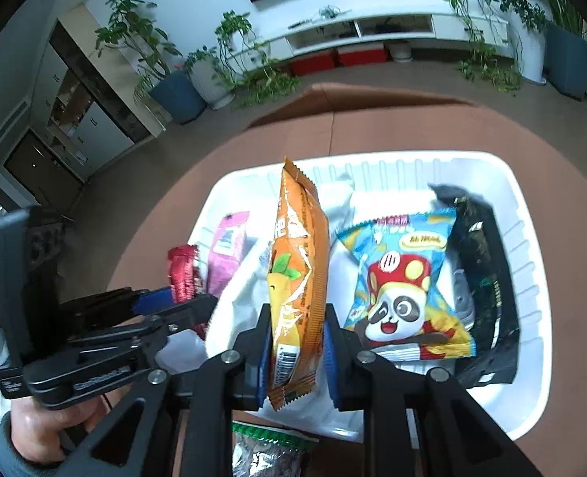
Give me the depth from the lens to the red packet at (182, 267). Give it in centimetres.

Roughly 17.4cm from the viewpoint.

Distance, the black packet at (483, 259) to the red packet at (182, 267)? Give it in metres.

Approximately 0.204m.

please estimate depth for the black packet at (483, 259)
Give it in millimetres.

It's about 107mm away.

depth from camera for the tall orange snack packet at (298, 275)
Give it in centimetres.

Depth: 9.6cm.

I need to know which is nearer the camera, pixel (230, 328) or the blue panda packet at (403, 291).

That would be the blue panda packet at (403, 291).

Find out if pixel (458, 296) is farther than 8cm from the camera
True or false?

true

